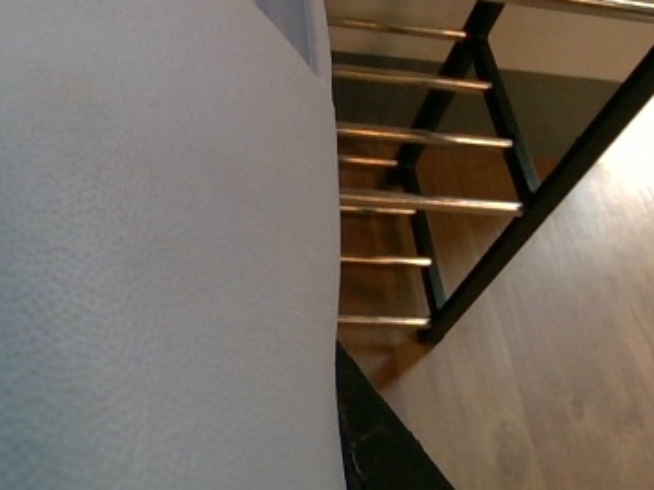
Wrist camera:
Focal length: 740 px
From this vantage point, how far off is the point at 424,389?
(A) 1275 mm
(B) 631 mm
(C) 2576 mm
(B)
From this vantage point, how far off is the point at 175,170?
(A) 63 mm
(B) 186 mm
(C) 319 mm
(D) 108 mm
(A)
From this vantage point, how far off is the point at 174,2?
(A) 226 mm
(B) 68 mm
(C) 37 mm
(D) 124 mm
(B)
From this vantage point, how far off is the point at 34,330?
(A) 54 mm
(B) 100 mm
(A)
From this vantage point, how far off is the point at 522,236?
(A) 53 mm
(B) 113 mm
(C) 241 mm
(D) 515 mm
(D)
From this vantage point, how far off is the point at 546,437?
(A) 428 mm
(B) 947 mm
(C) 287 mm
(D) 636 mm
(D)
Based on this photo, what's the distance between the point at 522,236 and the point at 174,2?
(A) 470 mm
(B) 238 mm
(A)
